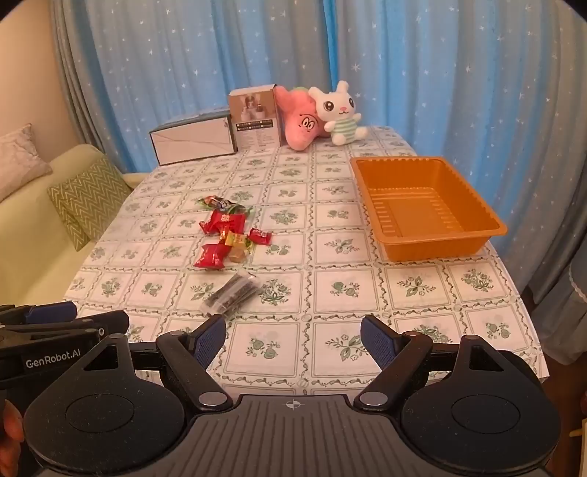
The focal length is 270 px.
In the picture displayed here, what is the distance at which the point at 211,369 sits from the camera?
0.966 ft

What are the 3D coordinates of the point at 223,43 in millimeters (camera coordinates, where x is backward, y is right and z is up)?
(-844, -279, 848)

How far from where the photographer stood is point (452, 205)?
0.456 meters

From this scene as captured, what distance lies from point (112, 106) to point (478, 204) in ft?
5.466

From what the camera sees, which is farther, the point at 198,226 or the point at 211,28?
the point at 211,28

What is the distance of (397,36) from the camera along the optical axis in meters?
0.656

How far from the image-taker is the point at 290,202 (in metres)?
0.539

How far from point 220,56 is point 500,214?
138.9 centimetres

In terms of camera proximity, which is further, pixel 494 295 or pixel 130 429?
pixel 494 295

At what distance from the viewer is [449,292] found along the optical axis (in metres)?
0.332

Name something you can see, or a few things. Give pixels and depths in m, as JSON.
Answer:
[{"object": "empty orange tray", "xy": [492, 224], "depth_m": 0.340}, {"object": "yellow candy", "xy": [237, 240], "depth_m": 0.444}, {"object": "green-ended packet", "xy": [220, 204], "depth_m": 0.534}]

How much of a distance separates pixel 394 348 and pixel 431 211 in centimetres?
45.3

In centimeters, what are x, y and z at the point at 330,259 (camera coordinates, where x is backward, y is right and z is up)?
(-41.0, 5.7, -0.8)

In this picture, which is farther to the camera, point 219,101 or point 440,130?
point 219,101

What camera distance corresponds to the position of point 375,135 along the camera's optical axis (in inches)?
30.80

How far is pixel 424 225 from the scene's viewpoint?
44.3cm

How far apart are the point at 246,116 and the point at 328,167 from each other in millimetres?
303

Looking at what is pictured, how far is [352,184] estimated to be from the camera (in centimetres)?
56.5
